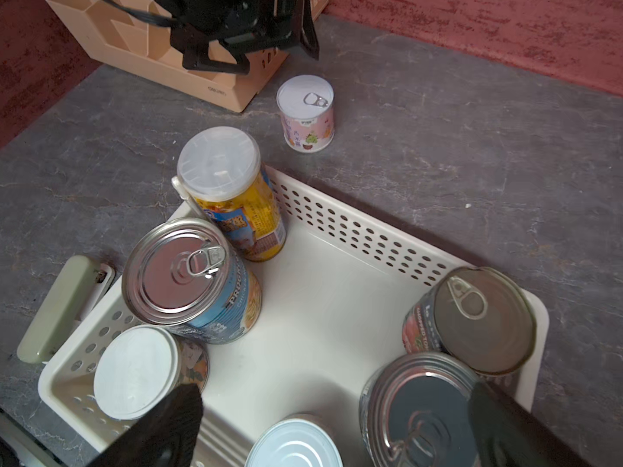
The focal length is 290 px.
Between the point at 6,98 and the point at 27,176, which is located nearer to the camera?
the point at 27,176

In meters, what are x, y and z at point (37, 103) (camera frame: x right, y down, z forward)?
(-0.482, -0.214, 0.550)

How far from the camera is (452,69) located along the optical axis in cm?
47.4

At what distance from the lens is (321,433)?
222 mm

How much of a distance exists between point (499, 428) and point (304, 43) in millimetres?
300

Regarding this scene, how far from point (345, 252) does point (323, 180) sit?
0.11m

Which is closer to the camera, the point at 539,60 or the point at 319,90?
the point at 319,90

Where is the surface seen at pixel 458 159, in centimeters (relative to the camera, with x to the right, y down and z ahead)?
(20.7, -9.6, 39.6)

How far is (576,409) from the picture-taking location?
0.26 m

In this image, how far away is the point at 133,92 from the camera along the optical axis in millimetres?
511

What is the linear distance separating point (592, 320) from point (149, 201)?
55.1cm

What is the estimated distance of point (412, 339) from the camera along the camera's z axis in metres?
0.27

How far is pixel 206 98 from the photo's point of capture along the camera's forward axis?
47.2 cm

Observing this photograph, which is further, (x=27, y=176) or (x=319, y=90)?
(x=27, y=176)

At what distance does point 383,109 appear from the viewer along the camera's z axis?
1.473ft

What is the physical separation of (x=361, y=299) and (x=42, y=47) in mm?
657

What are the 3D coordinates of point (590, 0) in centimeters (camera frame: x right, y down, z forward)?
(39.3, -30.6, 38.4)

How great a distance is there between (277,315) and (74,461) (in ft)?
0.73

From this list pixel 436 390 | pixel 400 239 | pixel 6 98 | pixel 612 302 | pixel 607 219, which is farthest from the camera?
pixel 6 98

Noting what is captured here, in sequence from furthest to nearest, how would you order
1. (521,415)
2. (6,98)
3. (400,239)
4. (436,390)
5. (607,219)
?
(6,98) → (607,219) → (400,239) → (436,390) → (521,415)

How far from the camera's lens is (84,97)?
515 mm

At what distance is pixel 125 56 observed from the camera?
49.5cm

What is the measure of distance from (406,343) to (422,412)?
4.09 inches
